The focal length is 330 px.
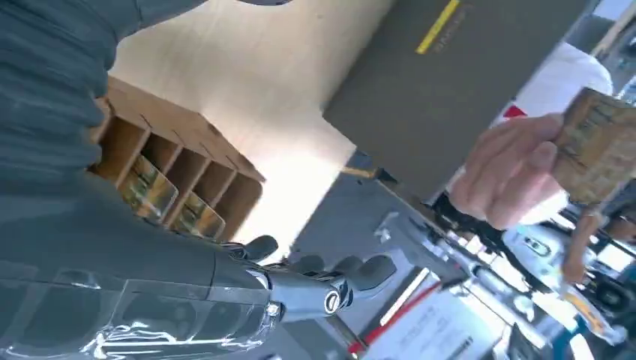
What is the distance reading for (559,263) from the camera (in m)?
1.591

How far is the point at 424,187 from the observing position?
35.2 centimetres

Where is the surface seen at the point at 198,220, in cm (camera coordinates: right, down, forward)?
(-10.7, 3.4, 28.7)

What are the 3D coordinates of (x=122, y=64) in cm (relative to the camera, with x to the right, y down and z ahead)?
(-16.5, -9.9, 27.1)

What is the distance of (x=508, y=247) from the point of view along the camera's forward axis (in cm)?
171.0

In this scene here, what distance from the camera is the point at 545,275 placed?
1.604 meters

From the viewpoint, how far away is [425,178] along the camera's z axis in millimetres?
352

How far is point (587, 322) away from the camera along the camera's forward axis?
1513mm

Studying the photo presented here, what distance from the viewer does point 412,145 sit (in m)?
0.376

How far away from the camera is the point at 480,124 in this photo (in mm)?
321

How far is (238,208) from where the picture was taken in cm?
30.5

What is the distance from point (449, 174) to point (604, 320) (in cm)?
182.7

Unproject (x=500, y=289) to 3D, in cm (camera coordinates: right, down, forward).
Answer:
(98.8, 58.4, 175.0)
